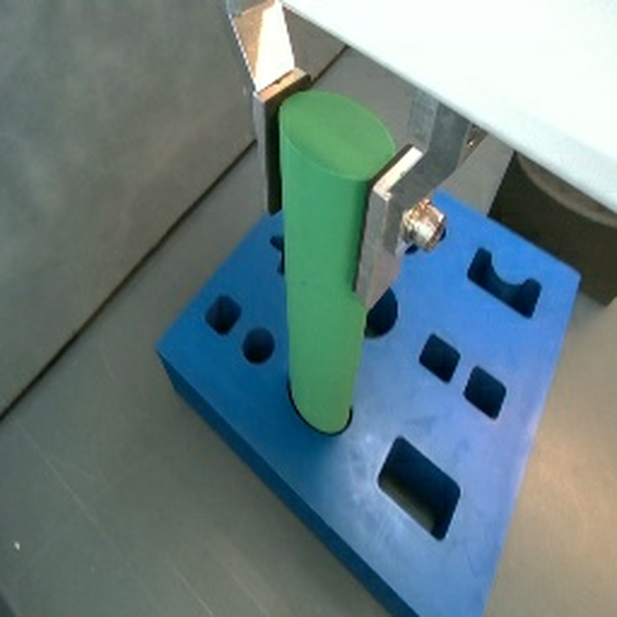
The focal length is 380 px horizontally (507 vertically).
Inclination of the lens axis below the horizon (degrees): 55 deg
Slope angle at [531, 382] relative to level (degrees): 1 deg
